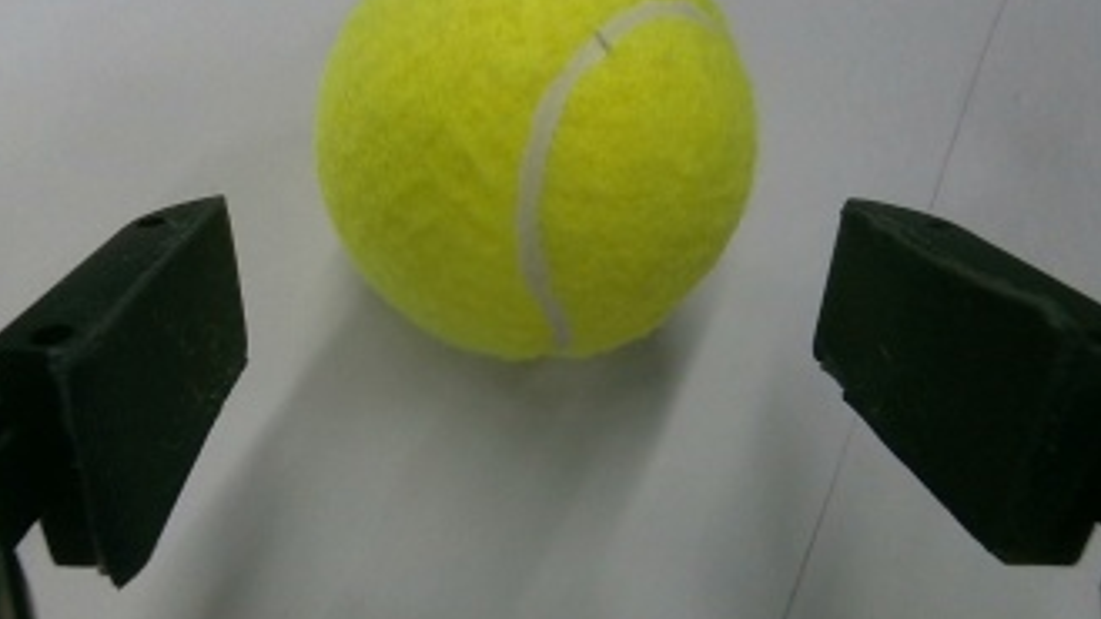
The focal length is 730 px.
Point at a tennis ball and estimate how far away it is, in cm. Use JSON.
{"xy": [537, 118], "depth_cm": 8.4}
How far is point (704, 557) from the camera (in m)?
0.12
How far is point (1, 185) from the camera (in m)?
0.14
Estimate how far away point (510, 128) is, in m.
0.09
